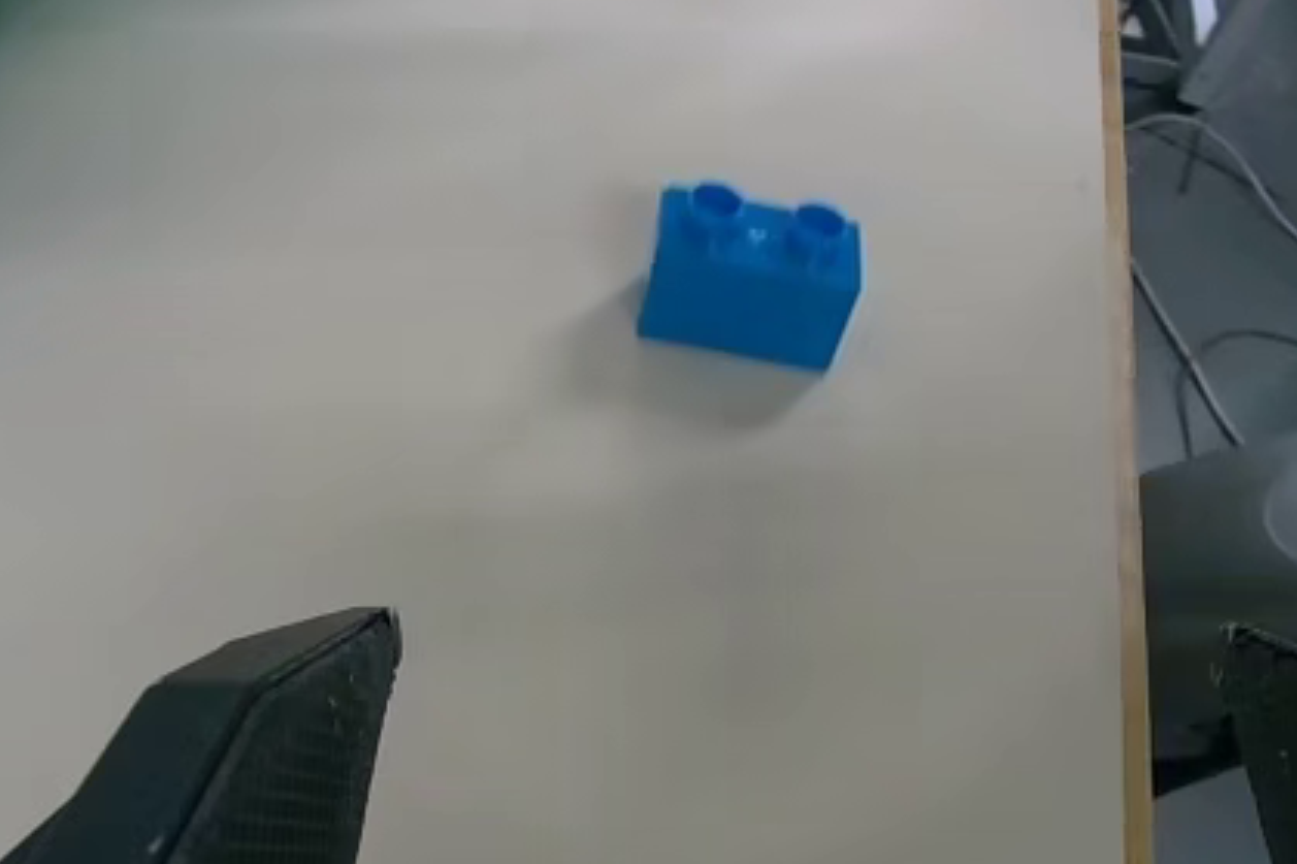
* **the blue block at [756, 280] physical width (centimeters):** 3
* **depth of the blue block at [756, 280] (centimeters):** 18
